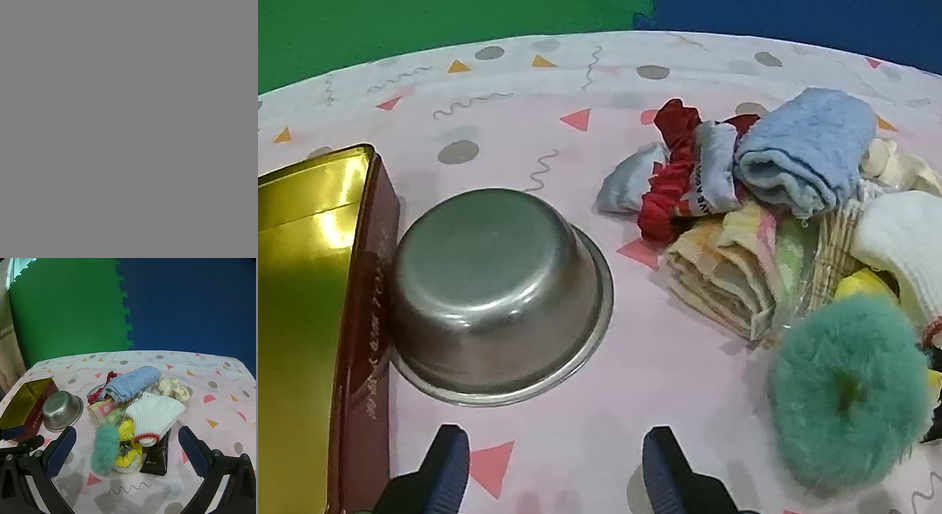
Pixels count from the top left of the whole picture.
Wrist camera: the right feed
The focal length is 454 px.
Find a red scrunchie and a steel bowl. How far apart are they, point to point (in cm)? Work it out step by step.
Red scrunchie: pixel (669, 177), depth ≈ 25.0 cm
Steel bowl: pixel (492, 296), depth ≈ 19.9 cm
Offset across the image ≈ 11.8 cm
Depth offset = 25.0 - 19.9 = 5.1 cm
Straight-line distance = √(offset across the image² + depth offset²) = √(11.8² + 5.1²) = 12.9 cm
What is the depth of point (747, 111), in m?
0.333
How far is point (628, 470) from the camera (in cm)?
19.0
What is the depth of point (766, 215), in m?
0.216
